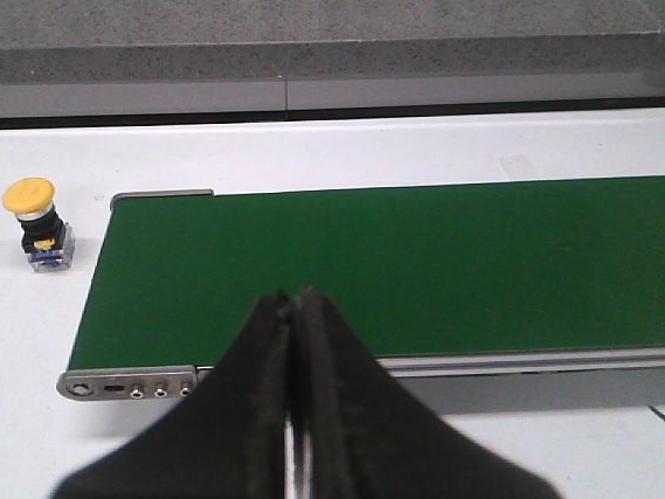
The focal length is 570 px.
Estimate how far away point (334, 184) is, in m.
0.556
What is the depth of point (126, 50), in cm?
57.1
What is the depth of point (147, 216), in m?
0.430
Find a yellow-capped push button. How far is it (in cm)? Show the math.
Position in the image: (29, 194)
Edge pixels: (4, 195), (53, 195)
Apparent size = 53 - 4 = 49 px
True size ≈ 3.7 cm
Distance from the camera = focal length × true size / apparent size = 570 × 3.7 / 49 = 43.0 cm
